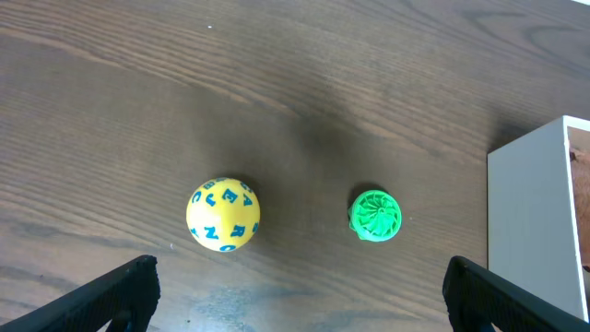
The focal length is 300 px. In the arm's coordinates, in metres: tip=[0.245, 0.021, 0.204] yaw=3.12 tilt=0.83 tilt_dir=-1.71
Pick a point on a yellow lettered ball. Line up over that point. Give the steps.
Yellow lettered ball: pixel (224, 207)
Where the gripper would land: (267, 277)
Gap right in the picture ~ -0.040 m
Gap up in the picture ~ 0.053 m
Picture right, in the arm's axes = (cos(yaw), sin(yaw)) = (cos(3.12), sin(3.12)) = (-1.000, 0.022)
Picture up, in the arm's axes = (-sin(yaw), cos(yaw)) = (-0.022, -1.000)
Move = gap right * picture right + gap up * picture up = -0.040 * (-1.000, 0.022) + 0.053 * (-0.022, -1.000) = (0.039, -0.054) m
Target = tip + move = (0.245, 0.021) + (0.039, -0.054) = (0.284, -0.033) m
Distance to move = sqrt(0.039**2 + (-0.054)**2) = 0.067 m
Lined up already (within 0.02 m)? 0.067 >= 0.02, so no
